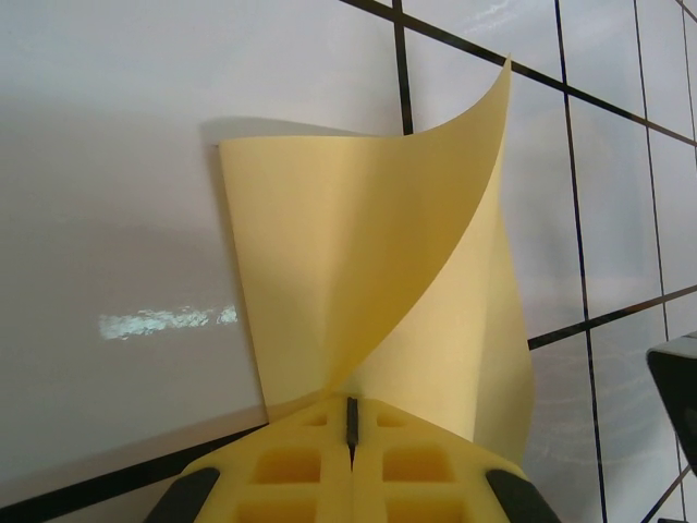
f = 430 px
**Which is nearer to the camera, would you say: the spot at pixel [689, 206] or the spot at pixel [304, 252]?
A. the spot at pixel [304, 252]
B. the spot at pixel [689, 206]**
A

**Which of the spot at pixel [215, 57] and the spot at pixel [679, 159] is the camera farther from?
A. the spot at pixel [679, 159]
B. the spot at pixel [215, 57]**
A

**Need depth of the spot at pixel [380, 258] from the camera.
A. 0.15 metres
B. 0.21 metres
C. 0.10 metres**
C

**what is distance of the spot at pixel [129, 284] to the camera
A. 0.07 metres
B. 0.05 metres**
A

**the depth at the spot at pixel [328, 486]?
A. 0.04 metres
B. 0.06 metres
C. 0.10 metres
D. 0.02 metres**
B

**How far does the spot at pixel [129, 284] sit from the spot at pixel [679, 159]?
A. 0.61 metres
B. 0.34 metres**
B

